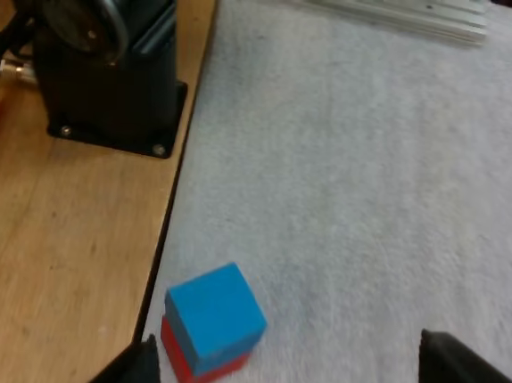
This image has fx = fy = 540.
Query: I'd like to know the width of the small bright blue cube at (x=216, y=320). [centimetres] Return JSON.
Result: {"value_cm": 4.6}
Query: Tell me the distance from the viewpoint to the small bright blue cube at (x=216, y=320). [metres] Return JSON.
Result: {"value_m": 0.266}
